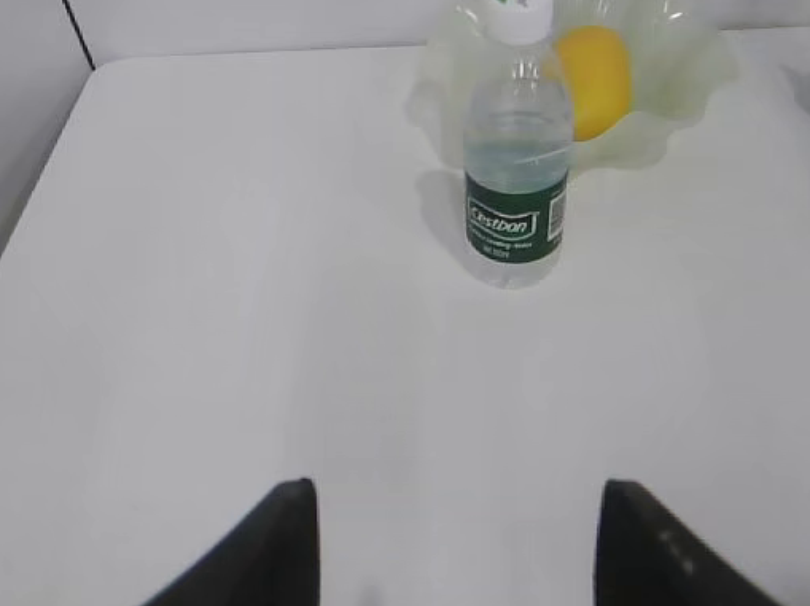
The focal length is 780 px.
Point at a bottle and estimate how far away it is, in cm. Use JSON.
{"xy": [521, 129], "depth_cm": 39.7}
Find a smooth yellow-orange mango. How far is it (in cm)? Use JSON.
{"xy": [594, 54], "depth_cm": 53.4}
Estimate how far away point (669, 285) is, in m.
0.473
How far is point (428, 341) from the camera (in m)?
0.451
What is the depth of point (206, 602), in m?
0.083
